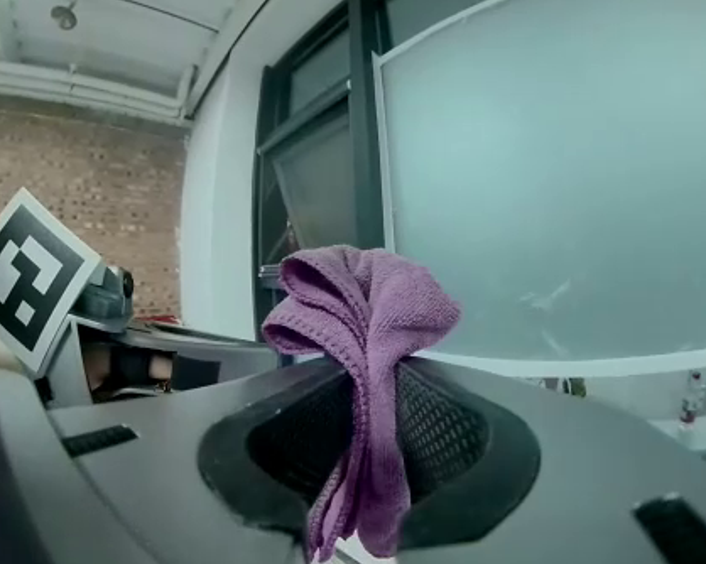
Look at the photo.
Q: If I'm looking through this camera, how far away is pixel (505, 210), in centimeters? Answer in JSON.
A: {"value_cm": 62.3}
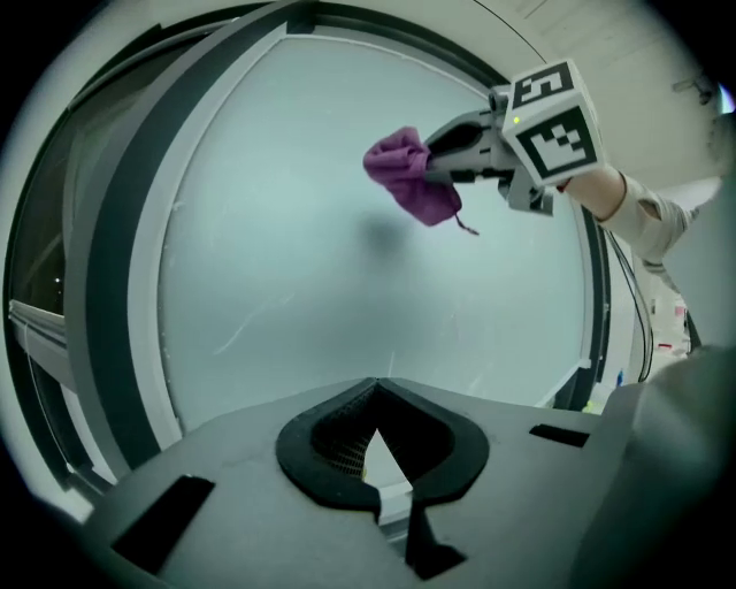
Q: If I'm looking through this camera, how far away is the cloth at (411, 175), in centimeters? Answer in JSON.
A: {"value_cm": 16.7}
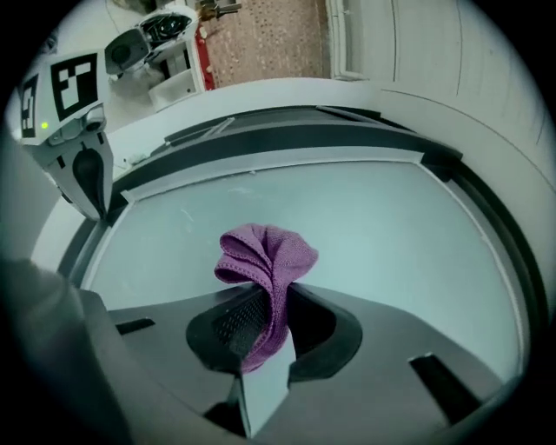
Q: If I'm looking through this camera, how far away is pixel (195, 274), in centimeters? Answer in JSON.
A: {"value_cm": 18.3}
